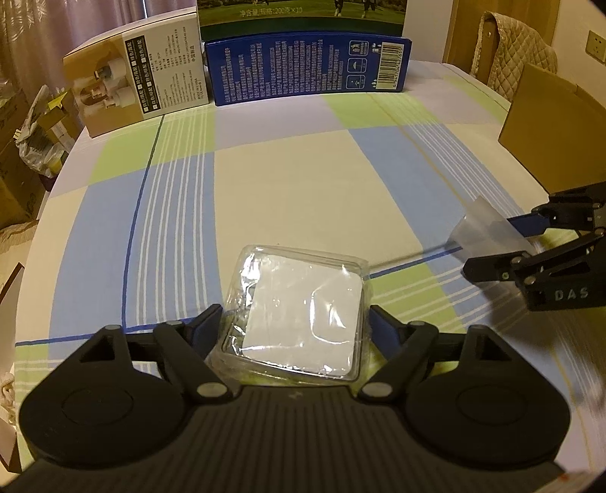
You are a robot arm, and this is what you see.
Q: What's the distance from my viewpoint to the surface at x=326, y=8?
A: 257 millimeters
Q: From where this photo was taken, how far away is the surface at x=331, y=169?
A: 248 millimeters
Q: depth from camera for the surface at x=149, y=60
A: 256 millimeters
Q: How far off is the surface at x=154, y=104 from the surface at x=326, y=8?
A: 249 millimeters
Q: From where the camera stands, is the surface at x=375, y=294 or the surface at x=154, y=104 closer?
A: the surface at x=375, y=294
